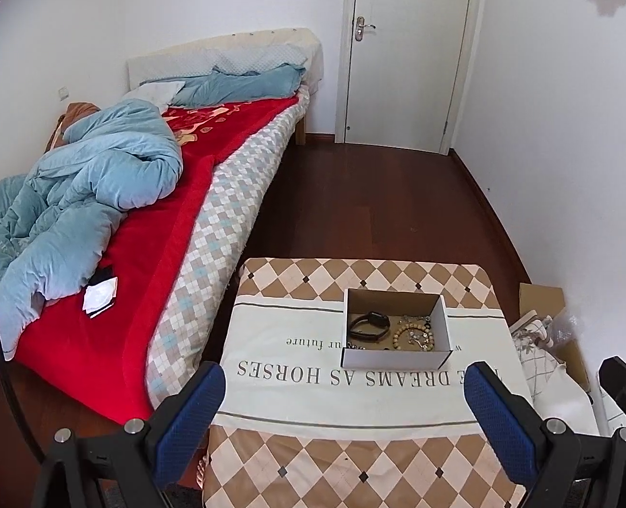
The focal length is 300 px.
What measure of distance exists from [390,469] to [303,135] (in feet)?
7.29

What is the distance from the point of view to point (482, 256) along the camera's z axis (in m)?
1.32

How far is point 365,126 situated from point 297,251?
1349 millimetres

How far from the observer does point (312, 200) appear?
64.16 inches

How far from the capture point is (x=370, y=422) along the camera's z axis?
39.8cm

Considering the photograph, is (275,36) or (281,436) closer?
(281,436)

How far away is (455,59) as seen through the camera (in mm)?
1611

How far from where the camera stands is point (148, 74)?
176.1cm

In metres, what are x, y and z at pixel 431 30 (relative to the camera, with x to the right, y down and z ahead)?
(0.760, -1.591, 1.502)

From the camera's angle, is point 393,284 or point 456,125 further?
point 456,125

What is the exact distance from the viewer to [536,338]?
74.1cm

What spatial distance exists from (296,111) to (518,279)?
1.45 m

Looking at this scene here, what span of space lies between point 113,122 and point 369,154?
5.657 ft

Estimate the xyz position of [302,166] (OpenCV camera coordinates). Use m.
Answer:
(-0.076, -0.587, 1.929)

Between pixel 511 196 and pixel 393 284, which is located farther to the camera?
pixel 511 196

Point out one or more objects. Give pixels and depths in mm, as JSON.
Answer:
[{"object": "table", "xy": [293, 413], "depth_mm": 414}]

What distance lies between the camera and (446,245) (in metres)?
1.37

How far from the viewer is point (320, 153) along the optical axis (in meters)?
2.10
